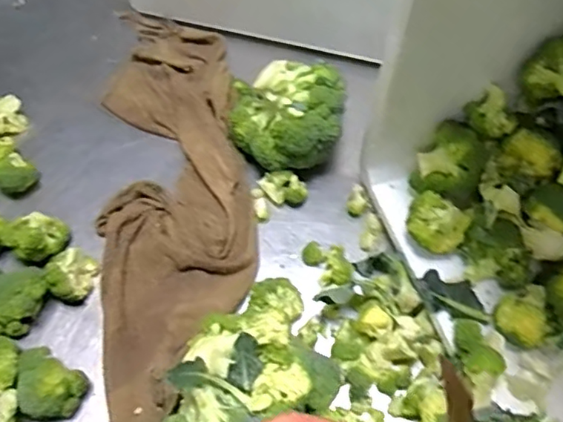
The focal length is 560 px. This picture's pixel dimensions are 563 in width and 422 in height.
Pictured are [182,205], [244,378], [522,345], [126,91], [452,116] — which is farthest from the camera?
[126,91]

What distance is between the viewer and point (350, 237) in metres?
0.593

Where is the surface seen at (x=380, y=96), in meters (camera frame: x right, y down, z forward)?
(0.086, -0.099, 0.484)

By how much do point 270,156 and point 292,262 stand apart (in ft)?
0.365

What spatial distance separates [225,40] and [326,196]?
10.02 inches

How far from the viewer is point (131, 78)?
68.7 centimetres

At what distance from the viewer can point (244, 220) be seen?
58.5 cm

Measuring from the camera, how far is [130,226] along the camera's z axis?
0.578m

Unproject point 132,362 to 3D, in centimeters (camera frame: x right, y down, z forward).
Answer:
(-13.3, 13.5, 51.7)

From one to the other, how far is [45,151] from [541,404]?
56.4 centimetres

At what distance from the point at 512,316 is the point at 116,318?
1.159 ft

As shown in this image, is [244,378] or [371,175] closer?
[244,378]

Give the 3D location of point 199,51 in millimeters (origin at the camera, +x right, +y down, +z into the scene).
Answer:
(-101, -198, 700)

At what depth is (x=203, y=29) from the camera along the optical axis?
2.366 ft

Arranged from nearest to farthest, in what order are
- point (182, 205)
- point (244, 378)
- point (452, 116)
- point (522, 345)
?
point (244, 378), point (522, 345), point (452, 116), point (182, 205)

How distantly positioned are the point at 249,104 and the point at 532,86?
0.289 metres

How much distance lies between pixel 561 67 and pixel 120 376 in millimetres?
463

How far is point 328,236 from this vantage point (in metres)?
0.592

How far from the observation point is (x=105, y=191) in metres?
0.617

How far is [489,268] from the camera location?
0.516 m

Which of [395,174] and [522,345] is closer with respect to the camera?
[522,345]

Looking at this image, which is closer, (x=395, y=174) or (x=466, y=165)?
(x=466, y=165)

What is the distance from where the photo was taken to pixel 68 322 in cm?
55.0
